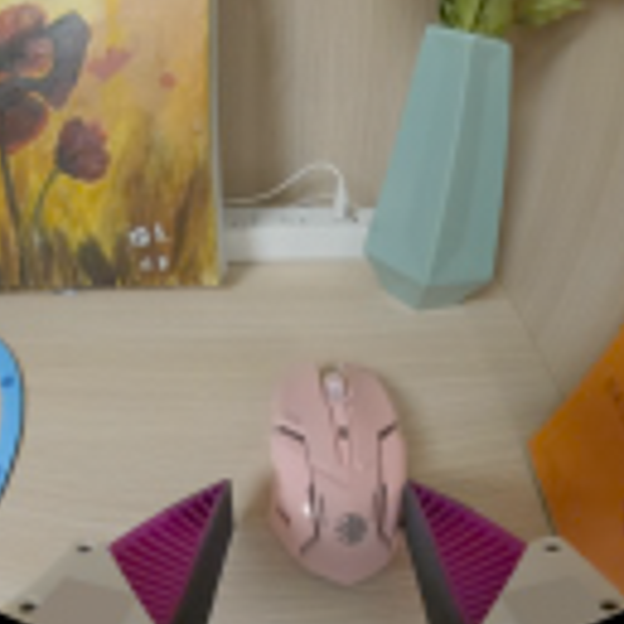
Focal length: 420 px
**Question:** Estimate the depth separation of pixel (x=341, y=229) relative to pixel (x=437, y=191). Answer in centimeters. Leave out the unit.
**Answer:** 10.2

**Question:** How far does the camera sit from pixel (x=268, y=563)? Answer in centimeters. Leave out the unit.
**Answer:** 17.4

**Question:** Which is nearer to the camera, would you say: pixel (x=394, y=181) or pixel (x=176, y=539)?
**Answer:** pixel (x=176, y=539)

